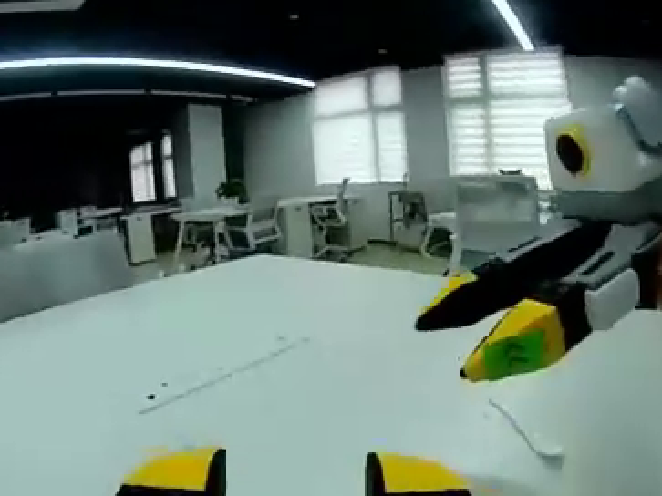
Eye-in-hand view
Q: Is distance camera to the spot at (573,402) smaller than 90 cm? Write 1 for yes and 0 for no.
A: 1
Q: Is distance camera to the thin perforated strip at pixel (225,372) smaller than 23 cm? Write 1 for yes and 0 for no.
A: 0
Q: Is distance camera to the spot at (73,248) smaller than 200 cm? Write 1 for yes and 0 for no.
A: 1
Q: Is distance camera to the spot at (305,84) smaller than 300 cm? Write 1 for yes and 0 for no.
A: 0
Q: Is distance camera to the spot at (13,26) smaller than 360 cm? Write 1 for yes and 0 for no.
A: 1
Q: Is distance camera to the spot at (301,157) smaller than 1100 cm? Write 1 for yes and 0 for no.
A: 1
